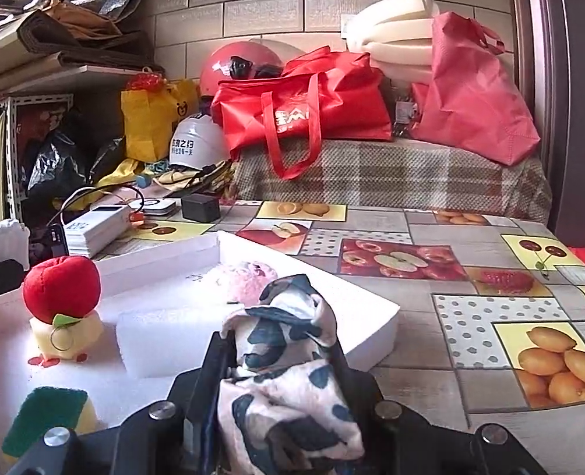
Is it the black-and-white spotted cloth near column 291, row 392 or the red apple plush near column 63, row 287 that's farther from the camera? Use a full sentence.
Comparing the red apple plush near column 63, row 287 and the black-and-white spotted cloth near column 291, row 392, the more distant object is the red apple plush.
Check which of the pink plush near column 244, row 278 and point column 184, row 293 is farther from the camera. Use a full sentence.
Looking at the pink plush near column 244, row 278 and point column 184, row 293, the one further back is point column 184, row 293.
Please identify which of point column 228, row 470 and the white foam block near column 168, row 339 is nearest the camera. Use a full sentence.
Measured from the camera, the closer of point column 228, row 470 and the white foam block near column 168, row 339 is point column 228, row 470.
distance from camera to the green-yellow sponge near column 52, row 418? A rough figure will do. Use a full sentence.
The depth at the green-yellow sponge near column 52, row 418 is 150 millimeters.
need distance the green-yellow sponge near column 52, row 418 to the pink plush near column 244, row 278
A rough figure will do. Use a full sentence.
From the green-yellow sponge near column 52, row 418 to the pink plush near column 244, row 278 it is 198 millimeters.
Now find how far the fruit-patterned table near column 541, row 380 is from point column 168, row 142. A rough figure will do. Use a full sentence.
The distance separating point column 168, row 142 and the fruit-patterned table near column 541, row 380 is roughly 1036 millimeters.
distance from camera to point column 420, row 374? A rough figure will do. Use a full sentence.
Looking through the camera, point column 420, row 374 is about 250 millimeters away.
